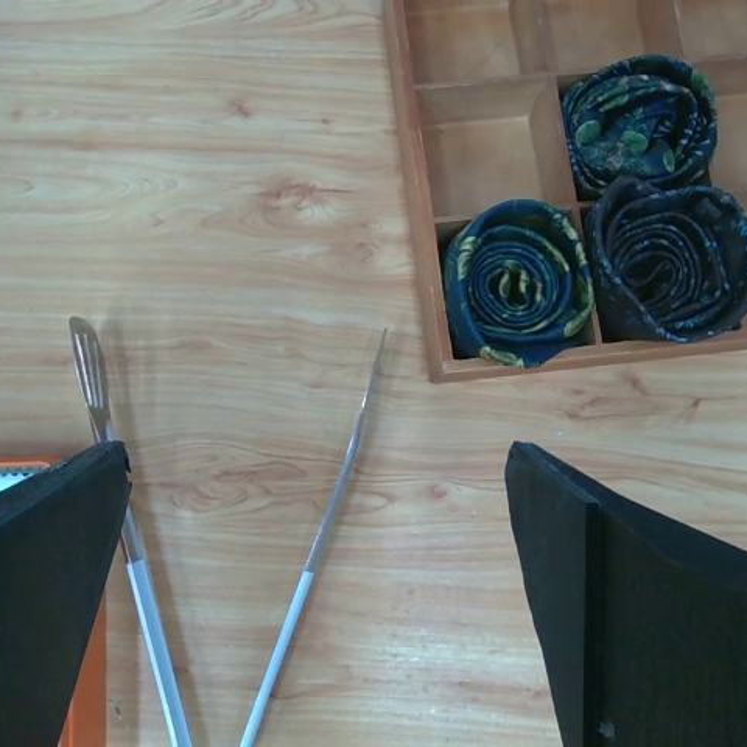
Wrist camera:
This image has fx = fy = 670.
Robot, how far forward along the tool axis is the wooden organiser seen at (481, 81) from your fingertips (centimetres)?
~31.1 centimetres
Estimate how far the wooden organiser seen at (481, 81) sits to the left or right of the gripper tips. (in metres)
0.089 metres to the right
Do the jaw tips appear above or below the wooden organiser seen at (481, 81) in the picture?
below
